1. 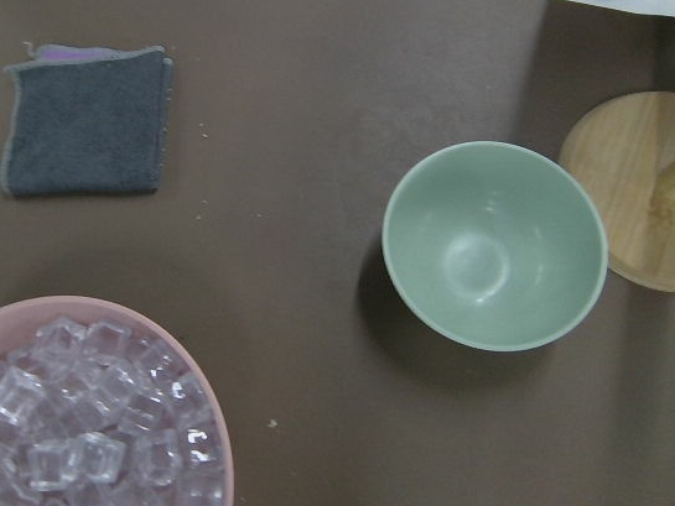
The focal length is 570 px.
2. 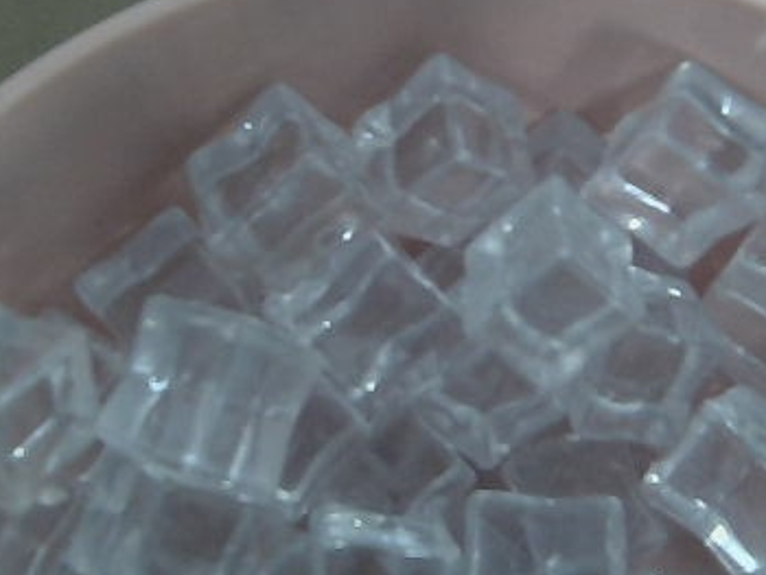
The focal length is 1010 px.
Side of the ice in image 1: left.
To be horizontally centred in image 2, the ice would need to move left.
